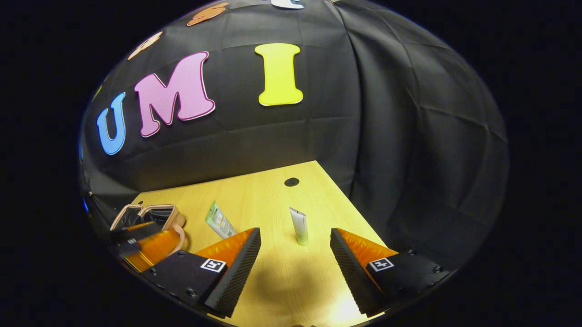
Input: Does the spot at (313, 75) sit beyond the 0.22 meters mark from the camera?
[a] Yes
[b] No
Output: a
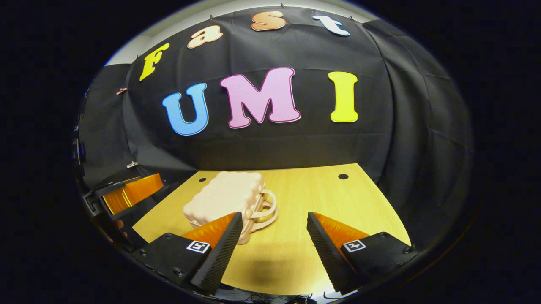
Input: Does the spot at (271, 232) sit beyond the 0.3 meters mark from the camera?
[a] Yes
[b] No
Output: a
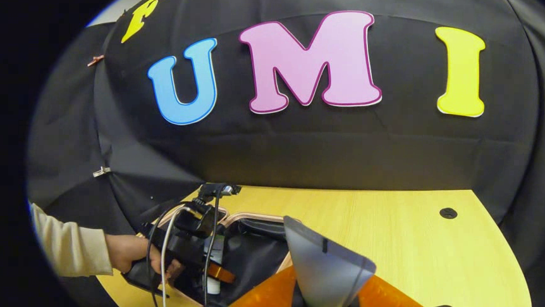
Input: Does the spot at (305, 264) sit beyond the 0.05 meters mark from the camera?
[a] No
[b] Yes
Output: b
